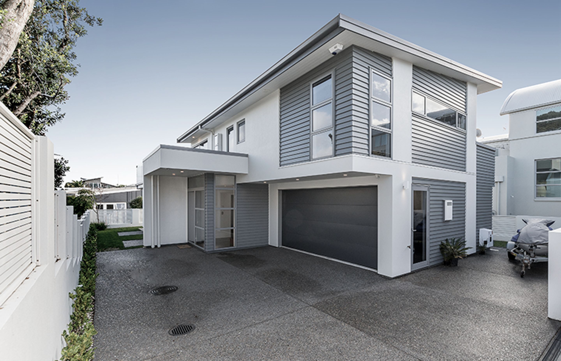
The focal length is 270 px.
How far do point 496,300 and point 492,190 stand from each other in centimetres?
1038

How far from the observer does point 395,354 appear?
3436 millimetres

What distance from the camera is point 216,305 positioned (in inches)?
196

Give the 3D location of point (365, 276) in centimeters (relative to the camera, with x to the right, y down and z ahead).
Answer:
(208, 234, 669)

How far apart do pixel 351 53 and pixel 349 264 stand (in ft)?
18.1

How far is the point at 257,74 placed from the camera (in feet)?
27.0

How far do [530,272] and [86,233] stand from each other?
12686mm

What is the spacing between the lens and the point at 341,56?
249 inches

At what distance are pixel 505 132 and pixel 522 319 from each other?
71.3 ft

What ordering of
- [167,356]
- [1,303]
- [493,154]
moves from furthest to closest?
[493,154], [167,356], [1,303]

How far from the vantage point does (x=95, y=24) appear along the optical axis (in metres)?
8.57

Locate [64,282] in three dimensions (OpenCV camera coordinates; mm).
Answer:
(-2577, 1222, 3281)

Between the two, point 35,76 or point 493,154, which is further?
point 493,154

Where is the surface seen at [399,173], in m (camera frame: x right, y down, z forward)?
(2.94, -0.17, 6.79)

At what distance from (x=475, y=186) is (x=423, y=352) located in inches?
302

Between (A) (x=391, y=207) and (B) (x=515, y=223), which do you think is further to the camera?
(B) (x=515, y=223)

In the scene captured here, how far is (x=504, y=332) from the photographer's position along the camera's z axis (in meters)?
3.98

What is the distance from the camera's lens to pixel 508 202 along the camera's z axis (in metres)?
14.3

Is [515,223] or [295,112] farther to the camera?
[515,223]

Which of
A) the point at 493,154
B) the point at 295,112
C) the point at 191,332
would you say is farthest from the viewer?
the point at 493,154

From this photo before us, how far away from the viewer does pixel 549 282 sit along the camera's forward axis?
177 inches

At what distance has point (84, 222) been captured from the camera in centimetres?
727

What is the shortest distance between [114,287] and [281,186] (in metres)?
6.07
